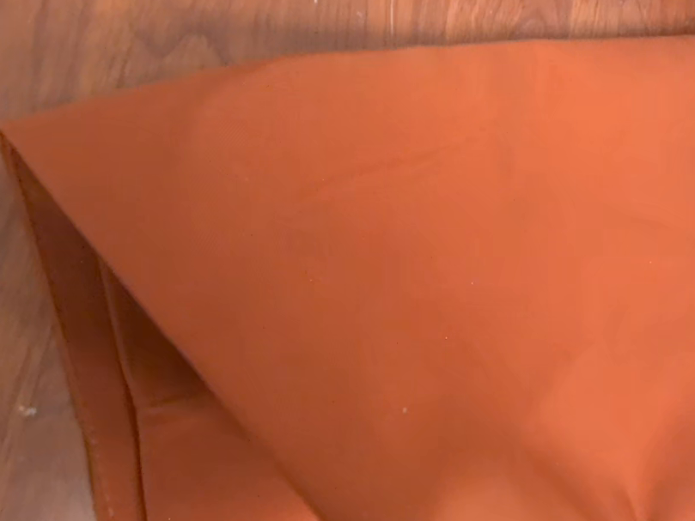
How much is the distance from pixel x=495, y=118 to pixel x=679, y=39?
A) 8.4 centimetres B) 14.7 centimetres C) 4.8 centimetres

B

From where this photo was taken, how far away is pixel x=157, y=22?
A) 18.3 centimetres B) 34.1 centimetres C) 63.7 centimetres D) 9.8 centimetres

A

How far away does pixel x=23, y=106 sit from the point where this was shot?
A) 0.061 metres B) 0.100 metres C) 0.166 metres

C

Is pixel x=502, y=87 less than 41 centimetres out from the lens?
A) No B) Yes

B

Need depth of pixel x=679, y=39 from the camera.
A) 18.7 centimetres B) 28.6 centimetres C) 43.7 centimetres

B

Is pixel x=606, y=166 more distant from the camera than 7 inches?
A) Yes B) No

A

